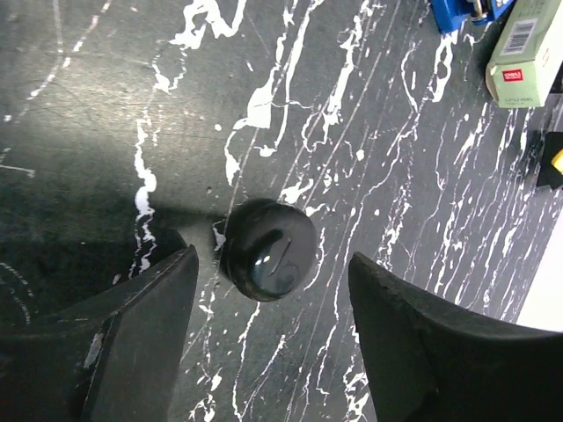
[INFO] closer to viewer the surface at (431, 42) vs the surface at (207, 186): surface at (207, 186)
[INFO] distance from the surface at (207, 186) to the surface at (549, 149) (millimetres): 467
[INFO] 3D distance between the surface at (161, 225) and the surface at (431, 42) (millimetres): 205
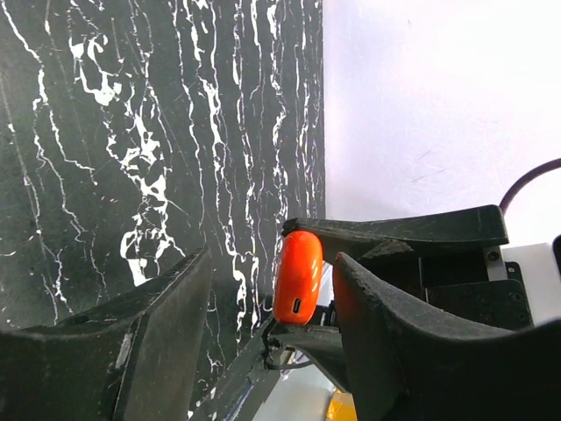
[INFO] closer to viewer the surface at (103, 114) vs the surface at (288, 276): surface at (288, 276)
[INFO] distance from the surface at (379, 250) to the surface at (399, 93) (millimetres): 558
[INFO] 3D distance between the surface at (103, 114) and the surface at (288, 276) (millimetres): 173
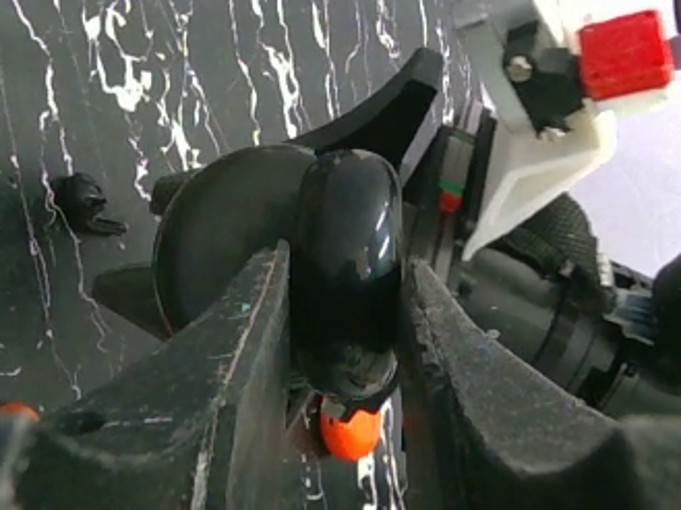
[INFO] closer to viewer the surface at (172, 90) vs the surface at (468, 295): surface at (468, 295)
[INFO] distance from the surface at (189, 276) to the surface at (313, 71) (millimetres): 325
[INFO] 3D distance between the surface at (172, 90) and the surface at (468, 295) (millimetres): 174
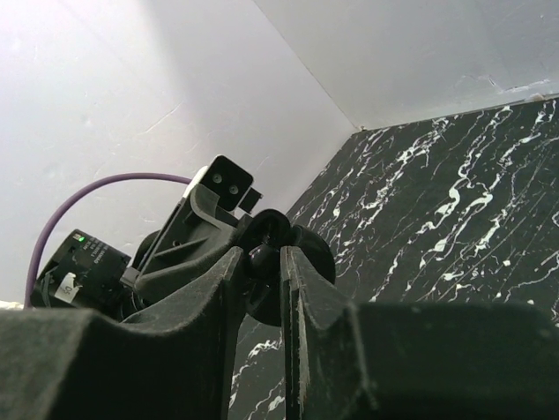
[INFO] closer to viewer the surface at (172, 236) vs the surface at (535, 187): surface at (172, 236)
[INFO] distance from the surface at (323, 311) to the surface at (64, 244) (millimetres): 259
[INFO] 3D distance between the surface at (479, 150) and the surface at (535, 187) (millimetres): 123
